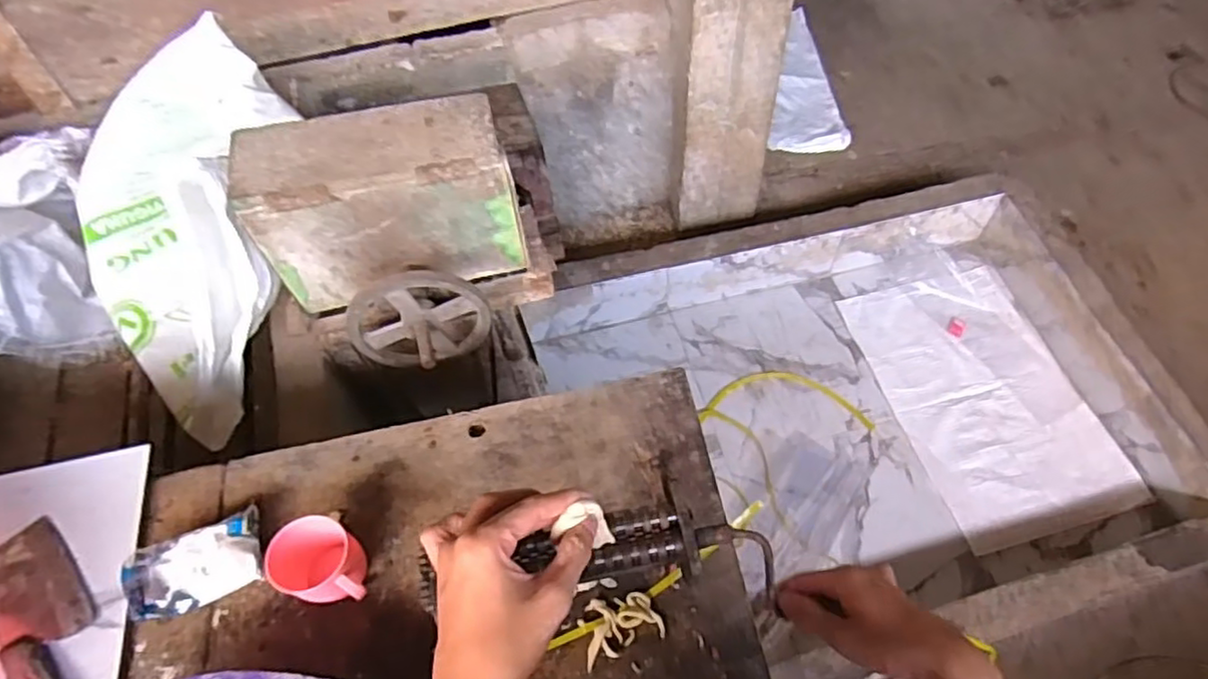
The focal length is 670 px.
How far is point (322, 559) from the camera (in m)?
0.62
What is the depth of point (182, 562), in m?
0.65
